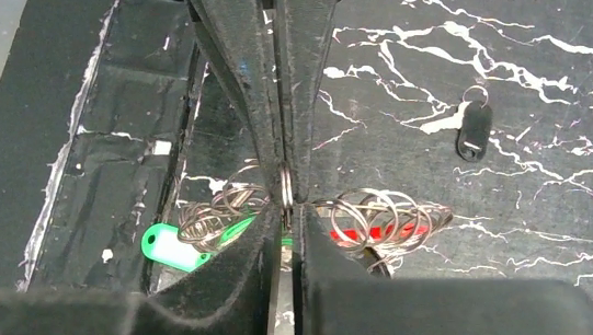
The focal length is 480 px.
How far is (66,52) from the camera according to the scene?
0.323 meters

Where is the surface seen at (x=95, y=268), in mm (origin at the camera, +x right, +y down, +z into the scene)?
(-119, 60, 286)

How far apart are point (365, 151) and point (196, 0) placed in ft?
0.701

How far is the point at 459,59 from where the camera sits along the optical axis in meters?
0.362

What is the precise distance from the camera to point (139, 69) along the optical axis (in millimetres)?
329

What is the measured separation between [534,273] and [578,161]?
96 millimetres

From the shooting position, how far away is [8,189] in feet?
0.954

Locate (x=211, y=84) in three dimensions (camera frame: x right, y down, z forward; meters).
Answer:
(-0.059, -0.058, 0.331)

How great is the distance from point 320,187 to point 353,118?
0.057 metres

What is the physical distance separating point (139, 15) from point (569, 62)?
33.6cm

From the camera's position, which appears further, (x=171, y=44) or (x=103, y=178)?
(x=171, y=44)

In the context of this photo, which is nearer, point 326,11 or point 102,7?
point 326,11

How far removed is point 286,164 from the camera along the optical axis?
152mm

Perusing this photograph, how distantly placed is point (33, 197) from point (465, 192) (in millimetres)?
280

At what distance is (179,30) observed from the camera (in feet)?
1.124

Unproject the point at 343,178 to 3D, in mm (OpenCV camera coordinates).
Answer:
(32, 8, 320)

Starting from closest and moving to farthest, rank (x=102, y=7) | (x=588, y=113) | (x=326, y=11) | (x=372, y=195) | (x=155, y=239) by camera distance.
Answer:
(x=326, y=11) < (x=155, y=239) < (x=372, y=195) < (x=102, y=7) < (x=588, y=113)

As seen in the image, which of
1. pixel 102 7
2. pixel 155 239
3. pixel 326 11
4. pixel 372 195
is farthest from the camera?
pixel 102 7

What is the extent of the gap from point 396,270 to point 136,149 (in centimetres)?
18.6

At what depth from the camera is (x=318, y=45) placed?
0.134 meters

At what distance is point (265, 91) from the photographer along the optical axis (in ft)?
0.454

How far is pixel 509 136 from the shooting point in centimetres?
34.7

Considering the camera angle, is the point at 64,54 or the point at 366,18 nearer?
the point at 64,54
